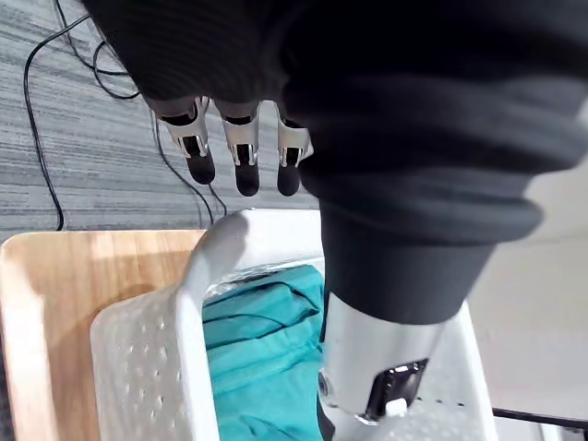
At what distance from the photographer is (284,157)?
6.48 inches

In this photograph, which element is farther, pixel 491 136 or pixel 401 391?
pixel 401 391

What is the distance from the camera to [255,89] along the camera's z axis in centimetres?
7.9

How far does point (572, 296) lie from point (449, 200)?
12.25 inches

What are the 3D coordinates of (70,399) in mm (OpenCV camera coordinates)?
(-94, 75, 117)

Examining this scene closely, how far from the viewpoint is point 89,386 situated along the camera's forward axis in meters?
0.122

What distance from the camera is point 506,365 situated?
0.824 ft

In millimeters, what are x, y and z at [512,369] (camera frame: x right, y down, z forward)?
(202, 138, 248)

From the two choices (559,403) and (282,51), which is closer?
(282,51)

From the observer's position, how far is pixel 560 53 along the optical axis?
42mm

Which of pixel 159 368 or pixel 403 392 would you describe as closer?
pixel 403 392

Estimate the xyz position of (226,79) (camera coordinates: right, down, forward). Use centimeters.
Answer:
(-1.8, -3.8, 7.8)

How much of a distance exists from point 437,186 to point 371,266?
2.1cm

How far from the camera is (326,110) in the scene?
5.4 centimetres

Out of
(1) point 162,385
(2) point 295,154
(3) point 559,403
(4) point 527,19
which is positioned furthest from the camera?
(3) point 559,403

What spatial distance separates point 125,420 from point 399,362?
0.108 m

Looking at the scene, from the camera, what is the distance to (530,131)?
48 mm

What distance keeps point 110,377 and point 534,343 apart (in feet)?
1.040

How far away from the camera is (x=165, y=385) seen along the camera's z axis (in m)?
0.095

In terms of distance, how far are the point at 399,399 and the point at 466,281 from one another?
0.129 feet

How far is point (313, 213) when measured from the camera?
0.439 ft

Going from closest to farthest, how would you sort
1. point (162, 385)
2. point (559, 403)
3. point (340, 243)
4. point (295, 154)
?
1. point (340, 243)
2. point (162, 385)
3. point (295, 154)
4. point (559, 403)

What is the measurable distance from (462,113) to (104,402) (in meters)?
0.160
